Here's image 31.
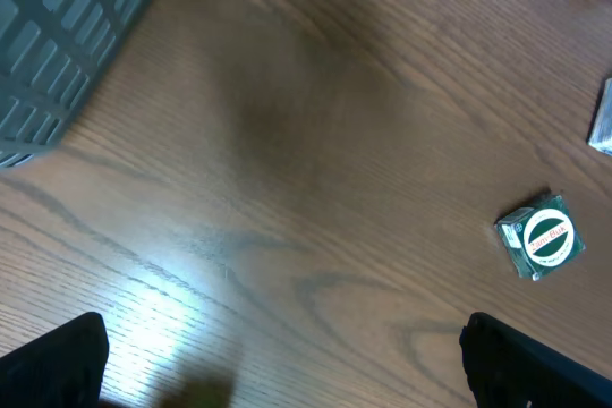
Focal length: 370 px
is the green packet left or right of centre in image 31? right
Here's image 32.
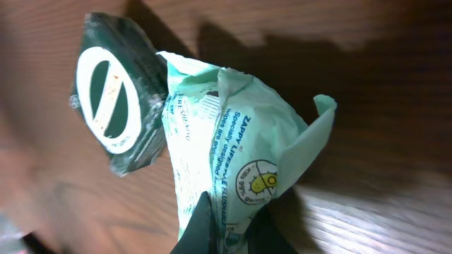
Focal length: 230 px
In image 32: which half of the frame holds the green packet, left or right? left
